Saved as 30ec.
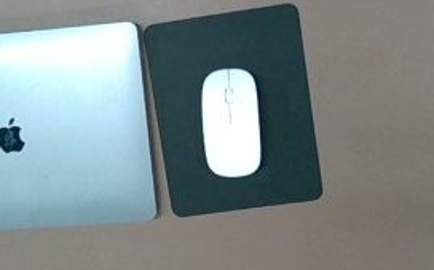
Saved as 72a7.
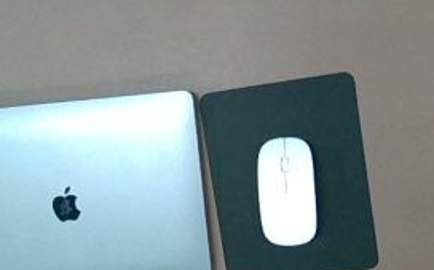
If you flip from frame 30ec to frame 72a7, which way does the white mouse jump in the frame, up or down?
down
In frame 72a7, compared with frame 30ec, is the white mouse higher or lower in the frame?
lower
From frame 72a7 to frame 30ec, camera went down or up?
down
